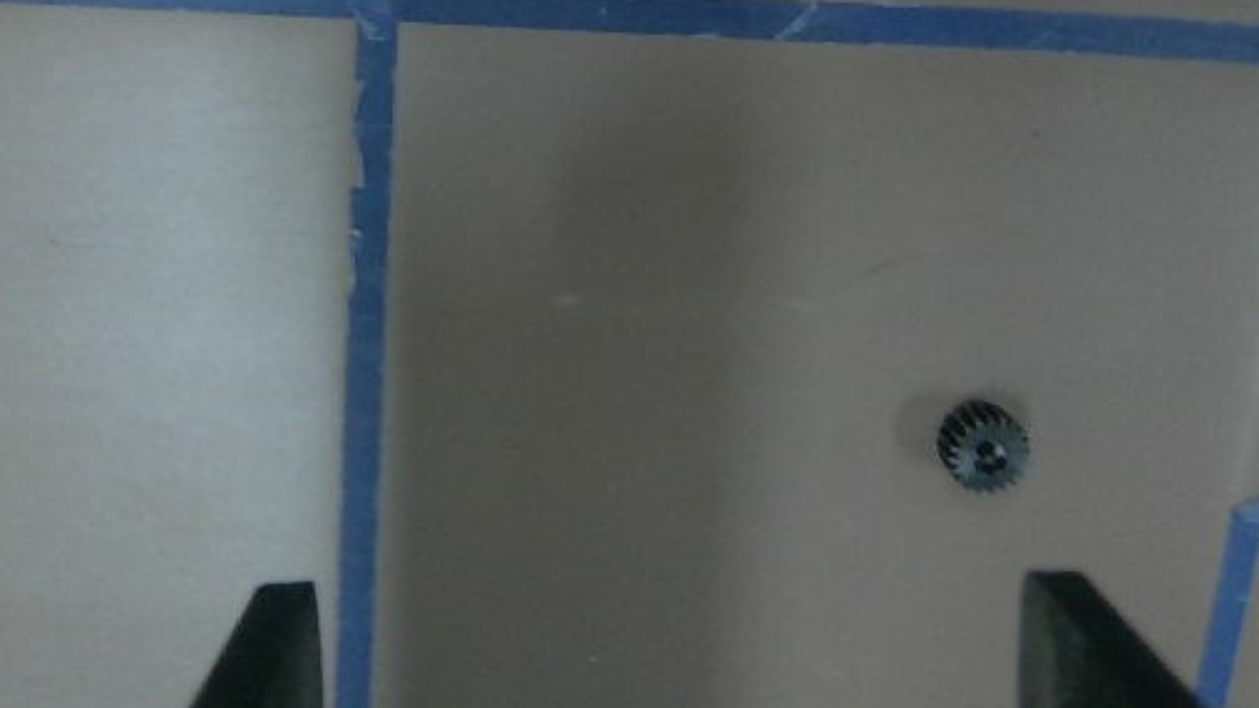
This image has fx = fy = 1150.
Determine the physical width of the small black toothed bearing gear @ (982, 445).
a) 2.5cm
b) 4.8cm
a) 2.5cm
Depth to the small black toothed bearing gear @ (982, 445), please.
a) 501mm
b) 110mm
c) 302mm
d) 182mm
c) 302mm
